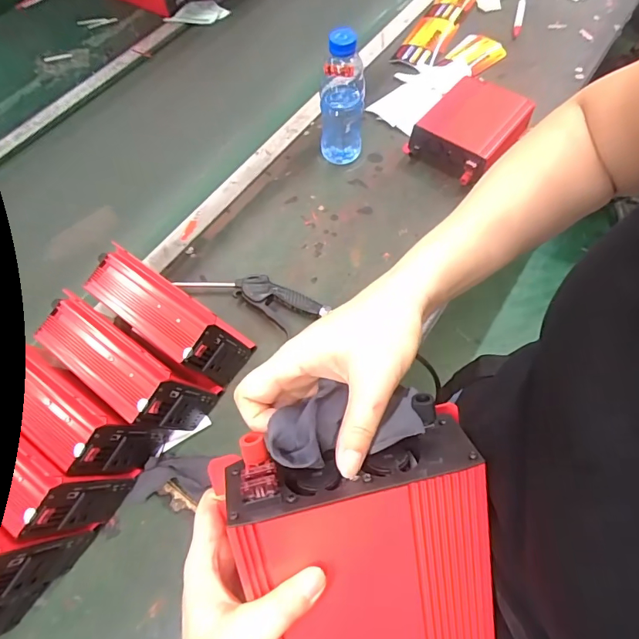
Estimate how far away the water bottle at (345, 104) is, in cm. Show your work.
Edges: (342, 26), (342, 165)
Actual size ≈ 22.6 cm
Size in pixels = 165 − 26 = 139 px
Focal length ≈ 440 px
Depth = focal length × actual size / size in pixels = 440 × 22.6 / 139 = 71.5 cm
